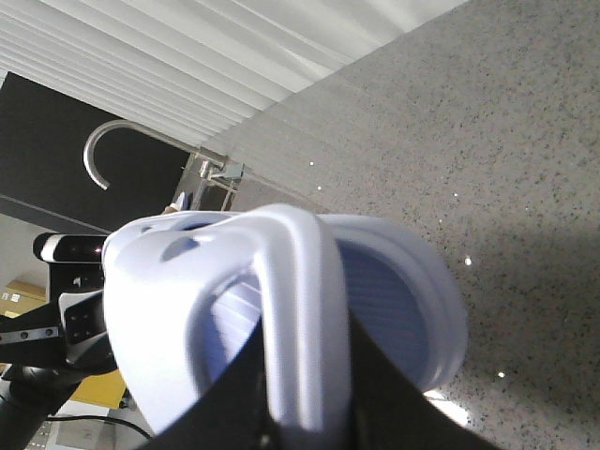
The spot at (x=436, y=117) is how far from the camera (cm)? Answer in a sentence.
Measured from the camera, the spot at (x=436, y=117) is 50.1 centimetres away.
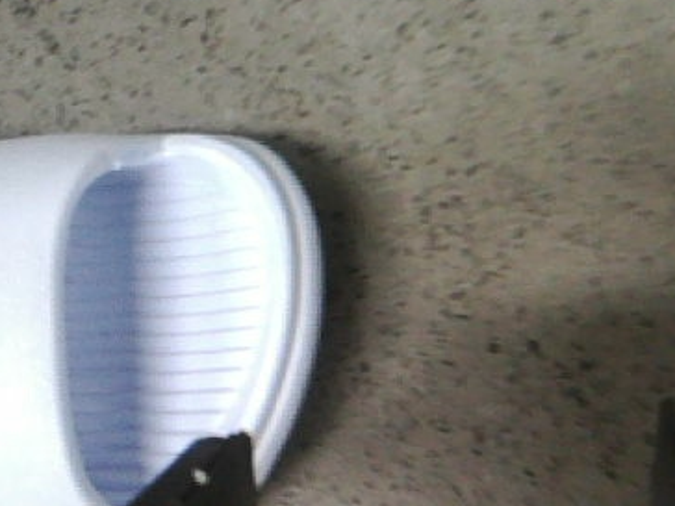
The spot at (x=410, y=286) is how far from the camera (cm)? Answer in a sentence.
Measured from the camera, the spot at (x=410, y=286) is 21.6 centimetres away.
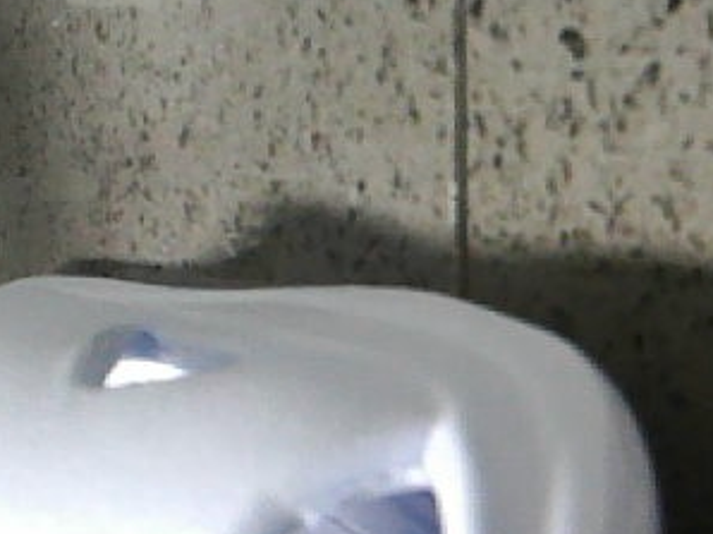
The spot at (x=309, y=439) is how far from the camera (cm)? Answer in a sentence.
Measured from the camera, the spot at (x=309, y=439) is 11.3 centimetres away.
